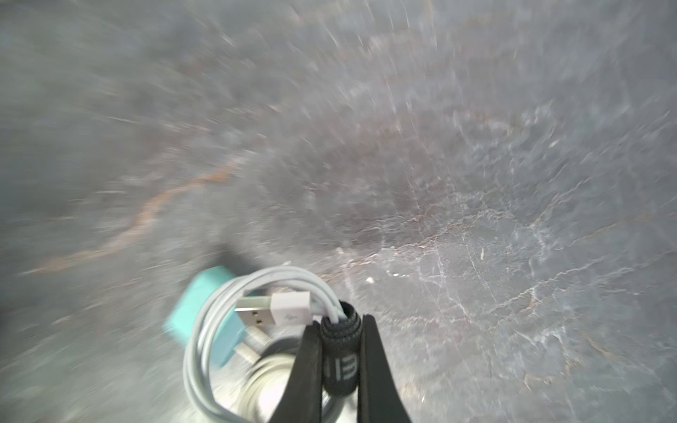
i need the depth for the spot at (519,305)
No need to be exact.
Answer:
18 cm
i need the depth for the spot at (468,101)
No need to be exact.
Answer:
19 cm
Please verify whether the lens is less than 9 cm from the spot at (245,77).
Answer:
no
